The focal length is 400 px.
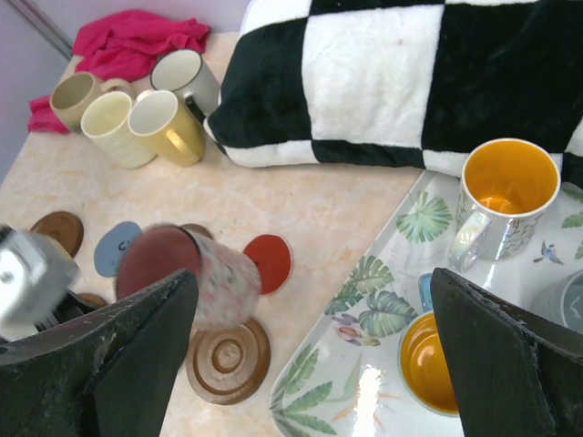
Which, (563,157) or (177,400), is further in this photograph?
(177,400)

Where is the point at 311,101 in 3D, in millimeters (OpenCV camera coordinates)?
(25, -139, 469)

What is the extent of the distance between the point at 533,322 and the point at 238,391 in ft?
1.439

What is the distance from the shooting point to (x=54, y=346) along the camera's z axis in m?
0.081

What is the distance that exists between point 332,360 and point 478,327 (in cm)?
37.8

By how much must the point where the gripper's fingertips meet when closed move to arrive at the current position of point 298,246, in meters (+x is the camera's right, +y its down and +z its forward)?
(0.002, 0.016, 0.386)

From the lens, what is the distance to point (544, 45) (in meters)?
0.340

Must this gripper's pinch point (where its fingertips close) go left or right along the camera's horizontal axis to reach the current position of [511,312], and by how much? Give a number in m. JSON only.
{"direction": "right", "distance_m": 0.047}

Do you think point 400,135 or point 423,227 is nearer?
point 400,135

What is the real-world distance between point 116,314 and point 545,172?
0.396 m

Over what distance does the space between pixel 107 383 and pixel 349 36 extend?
416 millimetres

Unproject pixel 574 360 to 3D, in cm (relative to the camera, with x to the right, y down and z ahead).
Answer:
(4.9, 2.4, 6.3)

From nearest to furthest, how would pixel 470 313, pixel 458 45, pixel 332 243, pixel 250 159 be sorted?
pixel 470 313
pixel 458 45
pixel 332 243
pixel 250 159

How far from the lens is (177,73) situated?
61.8 cm

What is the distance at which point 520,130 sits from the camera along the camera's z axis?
0.376 meters

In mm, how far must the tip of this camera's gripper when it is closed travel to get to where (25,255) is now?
180

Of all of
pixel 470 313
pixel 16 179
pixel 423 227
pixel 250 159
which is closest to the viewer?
pixel 470 313

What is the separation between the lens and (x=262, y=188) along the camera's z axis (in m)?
0.592

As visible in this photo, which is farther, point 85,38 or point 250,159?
point 85,38

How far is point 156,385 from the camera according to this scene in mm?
115

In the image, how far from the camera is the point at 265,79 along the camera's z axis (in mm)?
478

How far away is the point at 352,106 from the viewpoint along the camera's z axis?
0.452 m

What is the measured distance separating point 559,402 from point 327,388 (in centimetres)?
41.0

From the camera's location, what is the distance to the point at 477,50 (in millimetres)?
366

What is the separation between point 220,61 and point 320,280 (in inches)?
18.52

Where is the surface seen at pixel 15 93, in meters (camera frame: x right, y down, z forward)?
(-0.553, -0.252, 0.835)

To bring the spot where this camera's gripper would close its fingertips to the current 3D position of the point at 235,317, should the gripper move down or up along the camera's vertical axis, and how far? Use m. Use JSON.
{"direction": "down", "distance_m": 0.073}
